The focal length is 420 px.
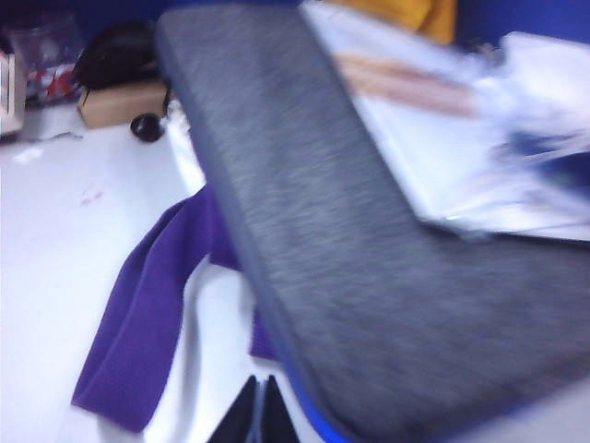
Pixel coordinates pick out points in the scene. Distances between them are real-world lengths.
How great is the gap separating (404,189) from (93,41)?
418mm

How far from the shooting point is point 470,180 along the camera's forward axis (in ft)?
0.61

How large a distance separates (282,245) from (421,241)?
6.1 cm

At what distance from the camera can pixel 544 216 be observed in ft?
0.60

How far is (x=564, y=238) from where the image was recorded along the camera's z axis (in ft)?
0.60

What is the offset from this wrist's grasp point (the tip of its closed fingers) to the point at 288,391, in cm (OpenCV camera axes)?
(0.3, 5.1, 12.1)

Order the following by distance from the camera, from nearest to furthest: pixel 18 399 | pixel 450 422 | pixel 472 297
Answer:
1. pixel 450 422
2. pixel 472 297
3. pixel 18 399

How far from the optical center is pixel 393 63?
31.0 cm

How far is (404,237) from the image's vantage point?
185 millimetres

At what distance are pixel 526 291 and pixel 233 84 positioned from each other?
222 millimetres

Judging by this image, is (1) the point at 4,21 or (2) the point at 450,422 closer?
(2) the point at 450,422

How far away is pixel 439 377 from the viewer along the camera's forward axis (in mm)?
138

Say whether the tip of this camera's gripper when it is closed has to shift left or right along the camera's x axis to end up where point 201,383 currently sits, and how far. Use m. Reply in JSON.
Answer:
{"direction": "left", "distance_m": 0.044}

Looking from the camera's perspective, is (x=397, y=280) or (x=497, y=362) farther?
(x=397, y=280)

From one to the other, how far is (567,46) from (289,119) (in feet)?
0.83

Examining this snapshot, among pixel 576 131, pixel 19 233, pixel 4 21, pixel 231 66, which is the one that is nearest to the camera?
pixel 576 131

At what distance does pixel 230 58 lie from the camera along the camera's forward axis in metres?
0.32

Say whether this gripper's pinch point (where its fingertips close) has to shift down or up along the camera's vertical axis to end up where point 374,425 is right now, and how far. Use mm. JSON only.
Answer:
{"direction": "down", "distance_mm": 25}

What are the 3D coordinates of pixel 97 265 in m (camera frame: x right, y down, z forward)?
(-0.145, 0.032, 0.301)

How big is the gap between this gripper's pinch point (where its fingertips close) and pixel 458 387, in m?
0.07

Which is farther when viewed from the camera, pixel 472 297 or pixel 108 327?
pixel 108 327

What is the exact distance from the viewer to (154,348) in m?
0.21

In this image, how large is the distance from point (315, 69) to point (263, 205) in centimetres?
14.3

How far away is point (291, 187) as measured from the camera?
0.712ft

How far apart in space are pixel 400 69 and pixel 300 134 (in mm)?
107

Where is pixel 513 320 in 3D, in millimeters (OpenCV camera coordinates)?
(78, 37, 154)

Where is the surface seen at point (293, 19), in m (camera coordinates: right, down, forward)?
(-0.006, -0.172, 0.361)
